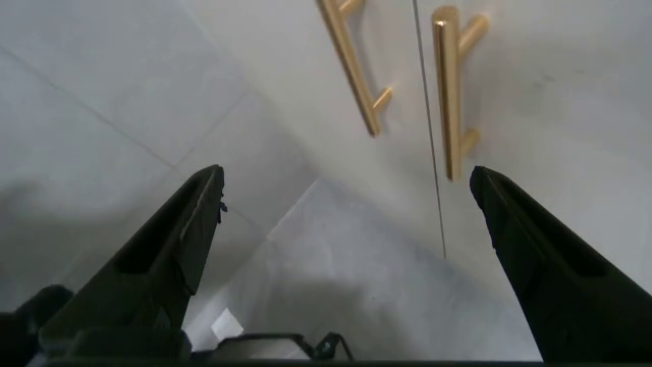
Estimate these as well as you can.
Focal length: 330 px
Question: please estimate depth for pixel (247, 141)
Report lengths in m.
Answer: 0.681 metres

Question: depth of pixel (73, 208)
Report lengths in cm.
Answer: 53.5 centimetres

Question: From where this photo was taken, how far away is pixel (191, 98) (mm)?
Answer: 560 millimetres

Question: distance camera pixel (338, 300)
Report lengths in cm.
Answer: 80.5 centimetres

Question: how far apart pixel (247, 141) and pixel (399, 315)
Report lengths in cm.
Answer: 49.9 centimetres

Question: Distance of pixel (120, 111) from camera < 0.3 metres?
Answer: no

